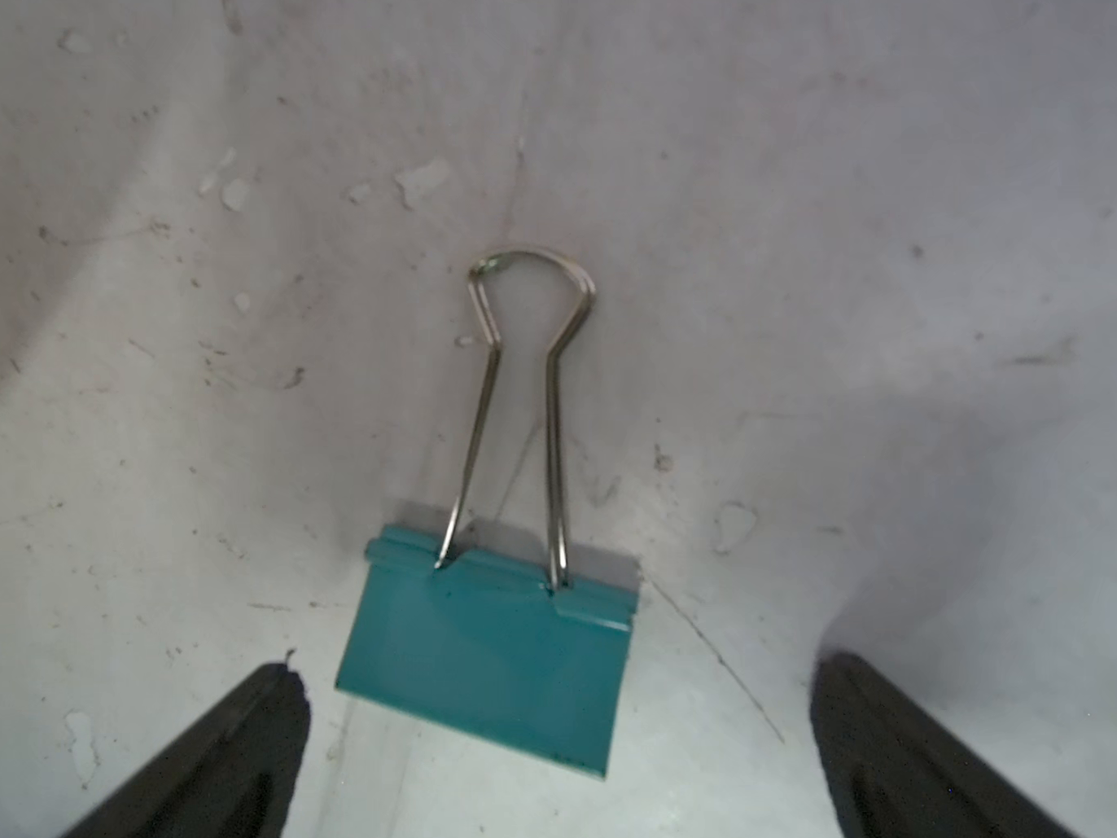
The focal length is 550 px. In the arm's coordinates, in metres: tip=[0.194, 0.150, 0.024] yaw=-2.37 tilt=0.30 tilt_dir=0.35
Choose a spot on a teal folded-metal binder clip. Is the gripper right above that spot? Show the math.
Teal folded-metal binder clip: pixel (492, 653)
Where the gripper would land: (555, 689)
Offset right in the picture ≈ -0.012 m
Offset up in the picture ≈ 0.003 m
Picture right, in the arm's axes = (cos(yaw), sin(yaw)) = (cos(-2.37), sin(-2.37)) = (-0.717, -0.697)
Picture up, in the arm's axes = (-sin(yaw), cos(yaw)) = (0.697, -0.717)
Move = offset right × picture right + offset up × picture up = -0.012 × (-0.717, -0.697) + 0.003 × (0.697, -0.717) = (0.011, 0.006) m
Target = tip + move = (0.194, 0.150) + (0.011, 0.006) = (0.205, 0.156) m
Length of the move = √(0.011² + 0.006²) = 0.013 m
Lined up (within 0.02 m)? 0.013 < 0.02, so yes
